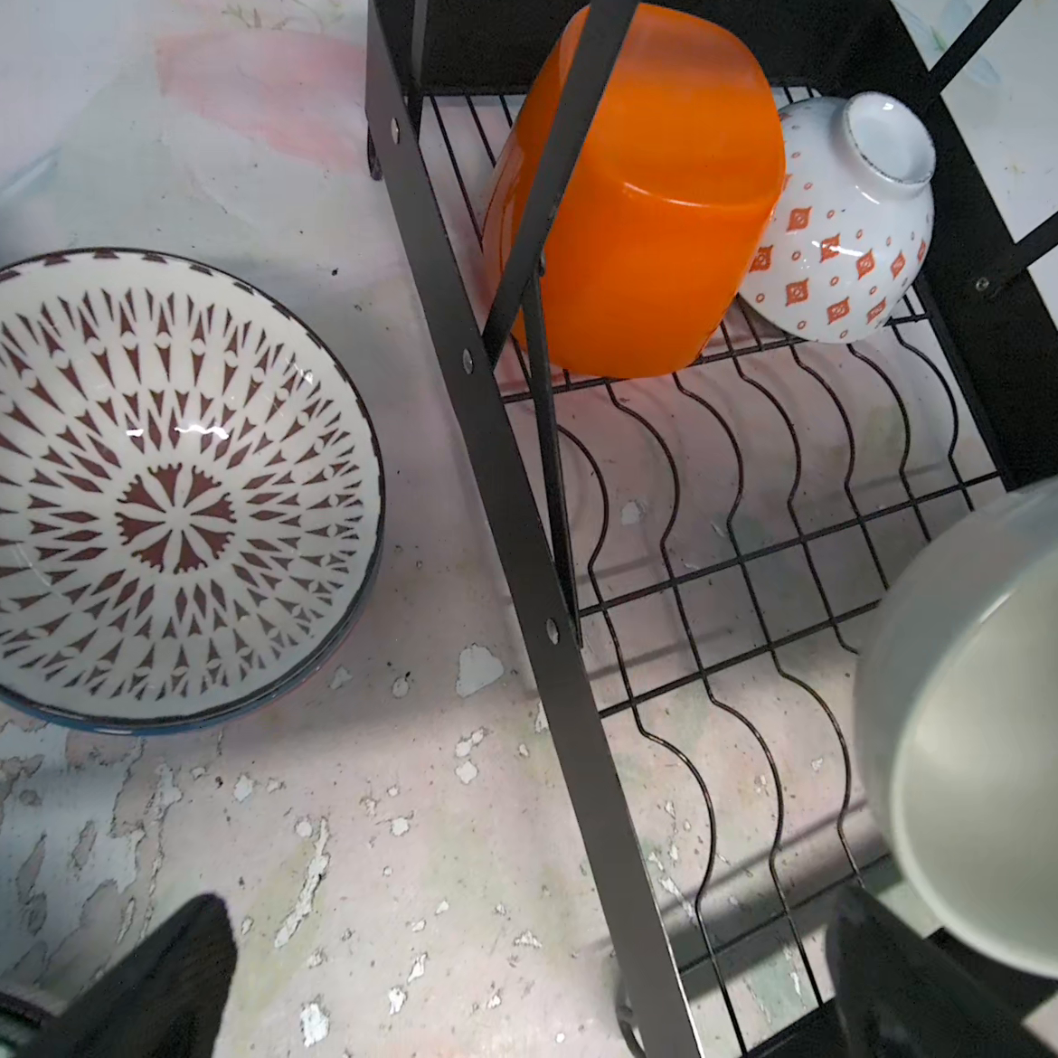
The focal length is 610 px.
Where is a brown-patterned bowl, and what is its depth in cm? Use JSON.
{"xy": [118, 490], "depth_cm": 19.0}
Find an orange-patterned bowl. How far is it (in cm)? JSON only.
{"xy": [837, 255], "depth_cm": 27.5}
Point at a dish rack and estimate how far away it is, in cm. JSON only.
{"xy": [503, 481], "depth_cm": 21.5}
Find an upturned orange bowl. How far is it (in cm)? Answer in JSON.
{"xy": [647, 210], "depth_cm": 20.4}
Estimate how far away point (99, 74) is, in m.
0.27
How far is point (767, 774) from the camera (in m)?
0.27
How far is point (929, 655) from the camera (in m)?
0.12
